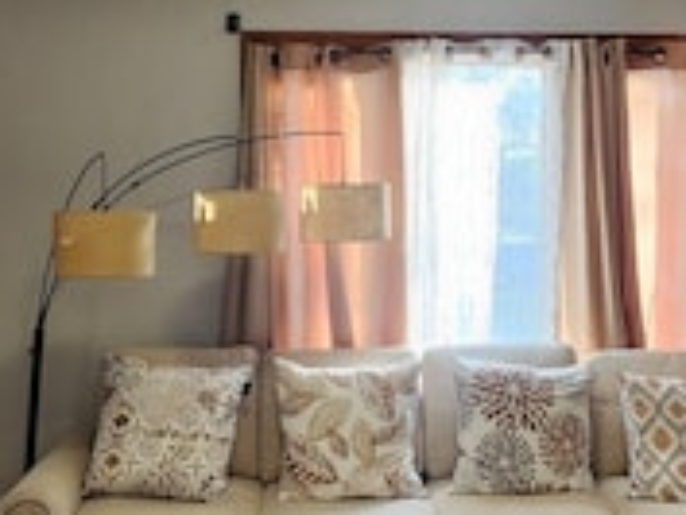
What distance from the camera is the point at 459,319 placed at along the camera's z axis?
402 cm

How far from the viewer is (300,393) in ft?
11.7

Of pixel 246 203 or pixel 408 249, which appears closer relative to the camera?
pixel 246 203

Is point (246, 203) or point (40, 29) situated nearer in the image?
point (246, 203)

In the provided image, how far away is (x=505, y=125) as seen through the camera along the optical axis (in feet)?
13.1

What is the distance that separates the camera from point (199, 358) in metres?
3.78

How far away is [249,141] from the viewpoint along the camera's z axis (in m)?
3.92

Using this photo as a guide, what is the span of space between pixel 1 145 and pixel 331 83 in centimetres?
124

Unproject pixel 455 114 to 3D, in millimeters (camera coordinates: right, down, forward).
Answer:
(426, -540, 3978)

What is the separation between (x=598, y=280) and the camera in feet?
13.0

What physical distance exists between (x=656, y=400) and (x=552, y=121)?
3.68 ft

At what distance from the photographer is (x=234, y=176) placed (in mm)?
3977

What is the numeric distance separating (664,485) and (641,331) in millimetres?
735

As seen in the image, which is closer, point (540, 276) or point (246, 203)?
point (246, 203)

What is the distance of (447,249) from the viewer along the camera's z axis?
13.1ft

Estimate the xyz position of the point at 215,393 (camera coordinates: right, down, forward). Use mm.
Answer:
(-426, 454, 3580)

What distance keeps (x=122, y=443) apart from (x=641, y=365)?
1.81m

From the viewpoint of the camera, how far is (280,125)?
155 inches

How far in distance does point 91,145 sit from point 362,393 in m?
1.39

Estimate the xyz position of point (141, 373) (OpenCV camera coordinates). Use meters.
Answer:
(-0.68, 0.39, 3.62)

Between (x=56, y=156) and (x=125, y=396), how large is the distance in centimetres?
98
